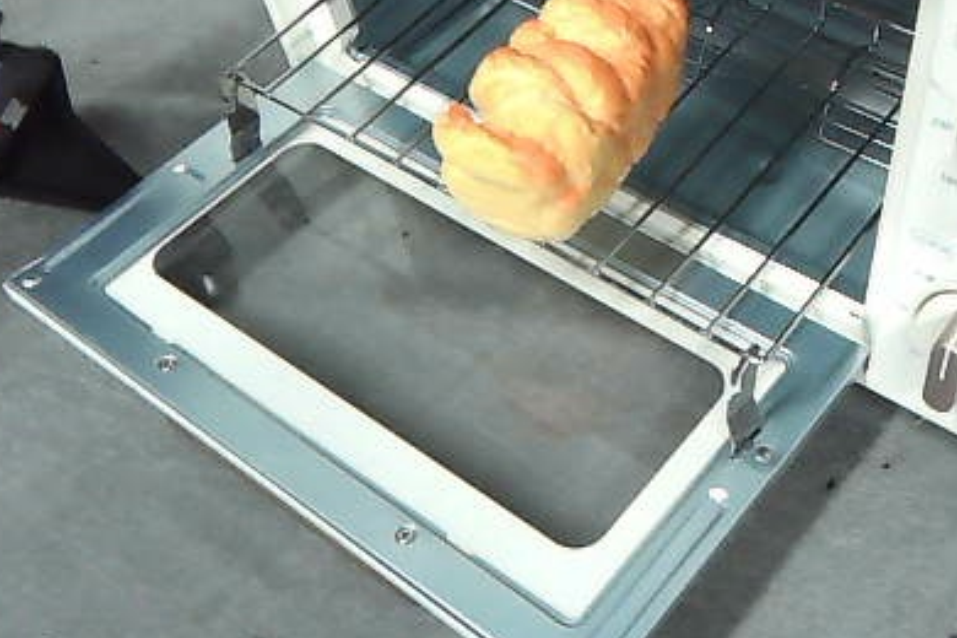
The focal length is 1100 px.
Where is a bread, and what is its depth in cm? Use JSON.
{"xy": [572, 99], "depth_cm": 35.5}
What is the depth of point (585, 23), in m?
0.37
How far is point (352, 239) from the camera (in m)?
0.49
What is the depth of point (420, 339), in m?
0.46
